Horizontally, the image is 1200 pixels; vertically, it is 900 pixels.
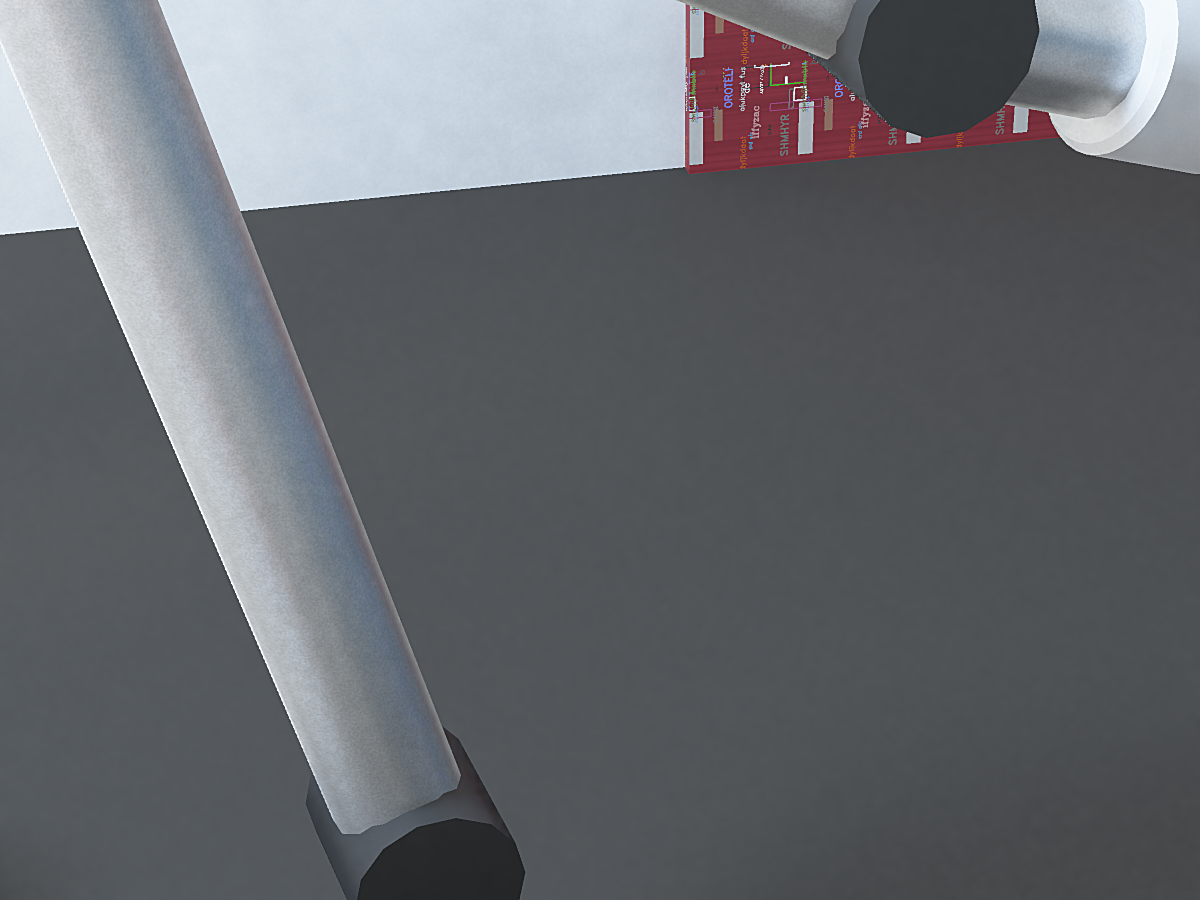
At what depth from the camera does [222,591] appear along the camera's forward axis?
124.6cm

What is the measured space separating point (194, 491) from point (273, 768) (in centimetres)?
33.8

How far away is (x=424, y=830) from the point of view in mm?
867

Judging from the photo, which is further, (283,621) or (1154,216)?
(1154,216)

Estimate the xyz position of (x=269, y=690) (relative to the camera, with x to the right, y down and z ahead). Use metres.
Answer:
(-0.136, 0.099, 1.180)

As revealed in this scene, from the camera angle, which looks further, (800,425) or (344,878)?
(800,425)

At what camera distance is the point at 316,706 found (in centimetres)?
84.8

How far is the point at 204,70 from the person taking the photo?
1.546 metres

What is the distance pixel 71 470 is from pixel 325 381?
141 mm

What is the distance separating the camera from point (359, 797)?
0.868 meters

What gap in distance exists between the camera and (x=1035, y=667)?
118.9 centimetres

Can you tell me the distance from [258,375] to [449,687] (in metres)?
0.412

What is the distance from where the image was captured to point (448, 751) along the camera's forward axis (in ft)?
2.905

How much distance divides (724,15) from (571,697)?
44.9 cm

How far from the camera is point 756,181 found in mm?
1617

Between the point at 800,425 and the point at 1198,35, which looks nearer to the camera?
the point at 1198,35

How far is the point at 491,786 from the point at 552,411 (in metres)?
0.305

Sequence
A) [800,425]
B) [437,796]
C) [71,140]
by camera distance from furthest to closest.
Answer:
[800,425] → [437,796] → [71,140]

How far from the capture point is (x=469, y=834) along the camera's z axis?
0.873 metres

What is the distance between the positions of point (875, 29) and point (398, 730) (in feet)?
0.831

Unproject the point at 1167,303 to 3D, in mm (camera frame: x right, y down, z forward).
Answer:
(292, -76, 1479)

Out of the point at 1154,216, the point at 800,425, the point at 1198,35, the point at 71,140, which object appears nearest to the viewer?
the point at 71,140

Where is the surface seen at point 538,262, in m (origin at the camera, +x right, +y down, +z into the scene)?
(-0.033, -0.100, 1.529)
